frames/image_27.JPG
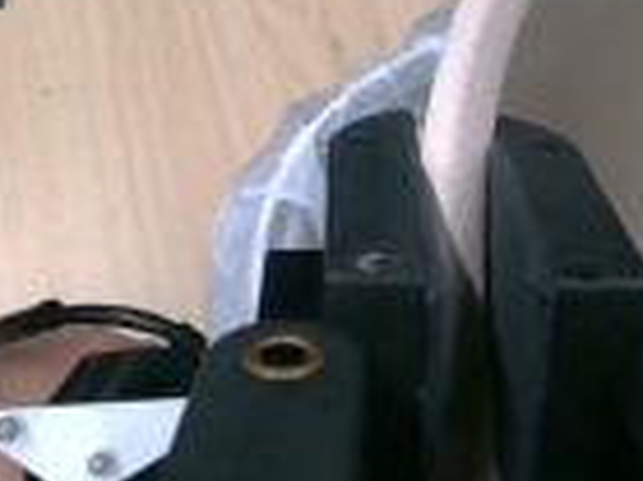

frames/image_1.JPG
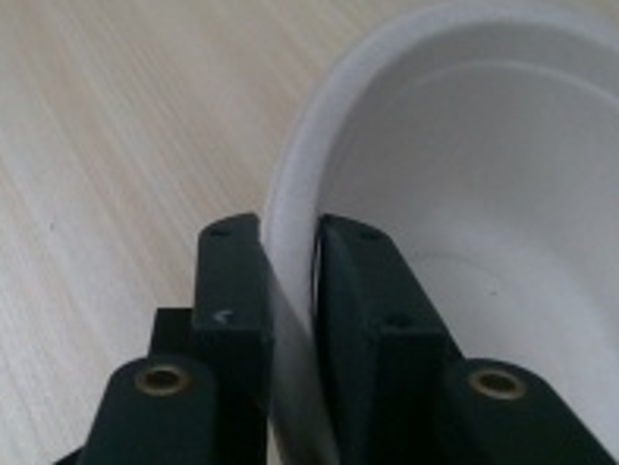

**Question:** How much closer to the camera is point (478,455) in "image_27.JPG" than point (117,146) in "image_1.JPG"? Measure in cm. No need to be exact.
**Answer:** 10

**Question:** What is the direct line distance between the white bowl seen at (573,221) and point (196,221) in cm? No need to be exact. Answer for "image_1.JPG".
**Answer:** 9

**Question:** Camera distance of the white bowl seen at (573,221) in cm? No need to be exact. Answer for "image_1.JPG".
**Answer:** 18

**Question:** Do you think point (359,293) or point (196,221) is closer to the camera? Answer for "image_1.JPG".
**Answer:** point (359,293)

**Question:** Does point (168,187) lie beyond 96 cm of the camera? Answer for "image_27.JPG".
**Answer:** nope

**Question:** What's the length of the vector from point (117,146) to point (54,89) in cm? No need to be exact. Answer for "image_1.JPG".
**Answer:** 3

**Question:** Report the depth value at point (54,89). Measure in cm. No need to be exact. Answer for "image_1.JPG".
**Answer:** 20

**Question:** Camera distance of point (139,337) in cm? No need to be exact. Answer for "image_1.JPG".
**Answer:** 17

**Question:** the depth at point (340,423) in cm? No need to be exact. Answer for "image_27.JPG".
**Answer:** 7

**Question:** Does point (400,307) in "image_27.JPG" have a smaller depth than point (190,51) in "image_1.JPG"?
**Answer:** yep

